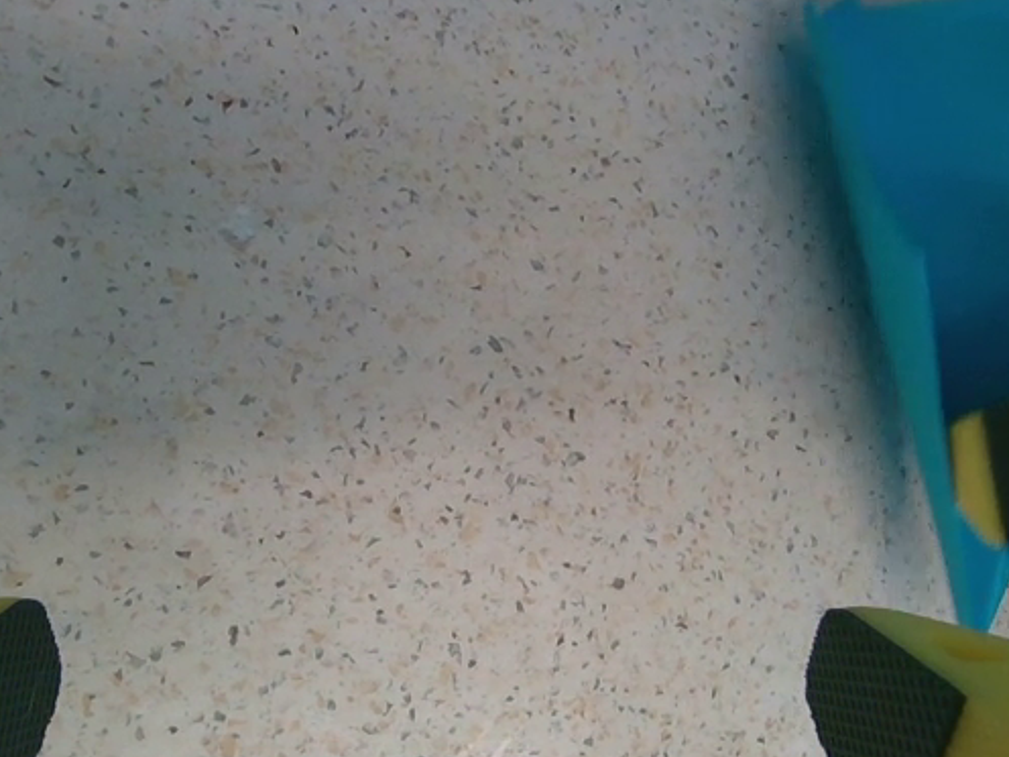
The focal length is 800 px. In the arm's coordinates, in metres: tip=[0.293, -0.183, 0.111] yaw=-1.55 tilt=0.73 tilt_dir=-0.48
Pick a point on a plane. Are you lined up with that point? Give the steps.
Plane: at (961, 208)
Where the gripper would land if lowered straight down: (266, 557)
Offset right in the image ≈ 0.227 m
Offset up in the image ≈ 0.107 m
Image right, in the arm's axes = (cos(yaw), sin(yaw)) = (cos(-1.55), sin(-1.55)) = (0.021, -1.000)
Image up, in the arm's axes = (-sin(yaw), cos(yaw)) = (1.000, 0.021)
Move = offset right × image right + offset up × image up = 0.227 × (0.021, -1.000) + 0.107 × (1.000, 0.021) = (0.112, -0.225) m
Goal = tip + move = (0.293, -0.183) + (0.112, -0.225) = (0.405, -0.408) m
Distance to move = √(0.112² + (-0.225)²) = 0.251 m
Lined up (within 0.02 m)? 0.251 ≥ 0.02, so no
